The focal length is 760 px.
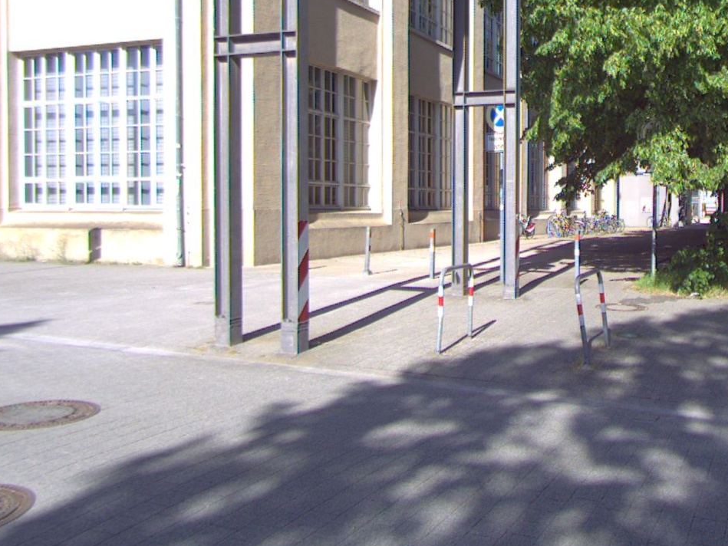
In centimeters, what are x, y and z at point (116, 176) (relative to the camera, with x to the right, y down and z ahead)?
(-536, -209, 1809)

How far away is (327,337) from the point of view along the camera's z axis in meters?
8.45

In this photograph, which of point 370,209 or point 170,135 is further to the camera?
point 370,209

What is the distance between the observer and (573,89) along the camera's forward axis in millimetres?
13255

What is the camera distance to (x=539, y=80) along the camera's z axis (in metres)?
14.4

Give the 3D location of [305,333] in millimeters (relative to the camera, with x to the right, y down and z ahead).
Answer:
(-601, 636, 8682)

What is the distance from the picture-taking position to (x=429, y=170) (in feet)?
83.7

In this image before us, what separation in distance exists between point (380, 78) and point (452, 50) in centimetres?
1018

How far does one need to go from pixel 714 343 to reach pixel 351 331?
4.05m

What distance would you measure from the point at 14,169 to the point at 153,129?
3.89m

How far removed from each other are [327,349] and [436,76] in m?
18.8

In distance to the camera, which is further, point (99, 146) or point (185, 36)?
point (99, 146)

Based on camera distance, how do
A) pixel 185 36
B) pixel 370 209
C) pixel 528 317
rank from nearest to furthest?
pixel 528 317 → pixel 185 36 → pixel 370 209

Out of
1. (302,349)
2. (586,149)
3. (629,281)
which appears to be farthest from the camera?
(586,149)

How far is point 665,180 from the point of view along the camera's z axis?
9306mm

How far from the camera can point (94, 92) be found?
1830 centimetres

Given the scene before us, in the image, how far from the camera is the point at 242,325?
9.24 metres

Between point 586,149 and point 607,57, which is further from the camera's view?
point 586,149

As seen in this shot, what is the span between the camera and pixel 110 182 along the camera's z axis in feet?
61.9

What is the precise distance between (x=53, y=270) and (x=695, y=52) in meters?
12.0

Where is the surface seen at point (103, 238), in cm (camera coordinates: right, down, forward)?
(-549, -74, 1773)

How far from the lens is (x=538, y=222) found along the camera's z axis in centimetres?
3547

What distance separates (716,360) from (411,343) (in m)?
3.06
